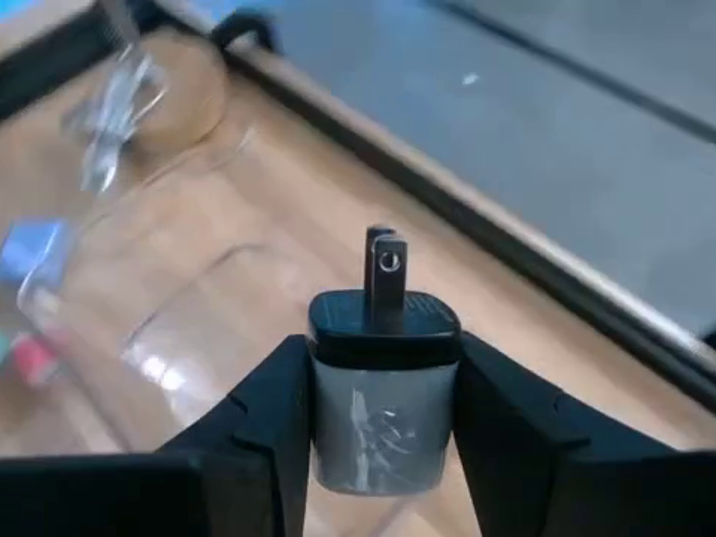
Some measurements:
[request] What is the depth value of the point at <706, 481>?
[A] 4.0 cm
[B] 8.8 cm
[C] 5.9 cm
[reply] [A] 4.0 cm
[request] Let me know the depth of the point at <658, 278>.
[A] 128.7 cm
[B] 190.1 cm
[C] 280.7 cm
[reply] [A] 128.7 cm
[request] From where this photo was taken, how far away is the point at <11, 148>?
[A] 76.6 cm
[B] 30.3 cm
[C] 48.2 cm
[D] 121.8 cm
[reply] [C] 48.2 cm
